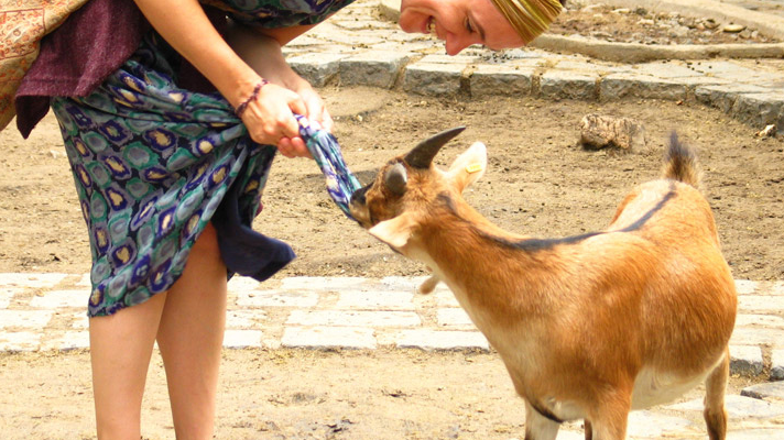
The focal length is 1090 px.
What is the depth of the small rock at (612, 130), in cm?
597.3
